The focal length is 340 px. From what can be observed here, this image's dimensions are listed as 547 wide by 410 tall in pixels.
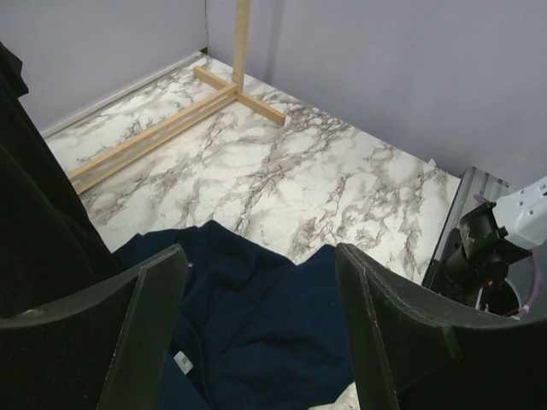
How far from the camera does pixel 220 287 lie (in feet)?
1.501

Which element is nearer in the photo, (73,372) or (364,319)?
(73,372)

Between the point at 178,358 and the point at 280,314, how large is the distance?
0.428 feet

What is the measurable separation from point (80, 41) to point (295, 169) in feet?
1.565

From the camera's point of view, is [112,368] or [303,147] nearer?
[112,368]

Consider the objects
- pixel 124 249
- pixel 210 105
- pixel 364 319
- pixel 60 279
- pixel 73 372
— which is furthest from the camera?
pixel 210 105

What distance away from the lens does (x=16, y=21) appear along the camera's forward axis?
53.0cm

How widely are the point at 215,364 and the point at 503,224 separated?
1.340ft

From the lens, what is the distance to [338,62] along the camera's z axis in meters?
0.765

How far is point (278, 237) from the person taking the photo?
568 mm

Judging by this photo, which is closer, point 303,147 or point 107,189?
point 107,189

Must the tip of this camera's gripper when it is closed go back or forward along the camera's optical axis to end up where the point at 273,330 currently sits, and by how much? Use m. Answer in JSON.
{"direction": "forward", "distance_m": 0.245}

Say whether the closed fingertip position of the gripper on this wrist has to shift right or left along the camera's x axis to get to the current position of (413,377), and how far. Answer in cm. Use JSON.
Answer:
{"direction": "right", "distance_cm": 3.5}

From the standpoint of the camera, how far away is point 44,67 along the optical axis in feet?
1.965

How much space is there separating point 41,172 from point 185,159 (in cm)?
29.8

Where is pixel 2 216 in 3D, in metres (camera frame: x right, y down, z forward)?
(-0.175, 0.004, 0.211)

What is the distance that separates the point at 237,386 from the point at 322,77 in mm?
696

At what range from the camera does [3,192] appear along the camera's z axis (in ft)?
0.687

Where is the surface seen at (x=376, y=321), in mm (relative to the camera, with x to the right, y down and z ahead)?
(28, 31, 93)

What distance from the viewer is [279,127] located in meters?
0.750

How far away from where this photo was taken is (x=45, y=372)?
0.058m

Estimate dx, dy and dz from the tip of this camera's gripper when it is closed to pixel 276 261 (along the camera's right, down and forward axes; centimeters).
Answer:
(0.7, 6.1, 36.1)

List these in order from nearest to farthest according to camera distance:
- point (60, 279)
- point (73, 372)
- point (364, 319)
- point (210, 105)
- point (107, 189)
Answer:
point (73, 372)
point (364, 319)
point (60, 279)
point (107, 189)
point (210, 105)

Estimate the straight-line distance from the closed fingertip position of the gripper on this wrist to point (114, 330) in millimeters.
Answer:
76

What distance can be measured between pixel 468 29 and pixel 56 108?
0.792 m

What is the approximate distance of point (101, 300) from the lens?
0.083 m

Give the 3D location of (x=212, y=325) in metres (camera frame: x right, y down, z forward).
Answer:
(-0.081, 0.145, 0.420)
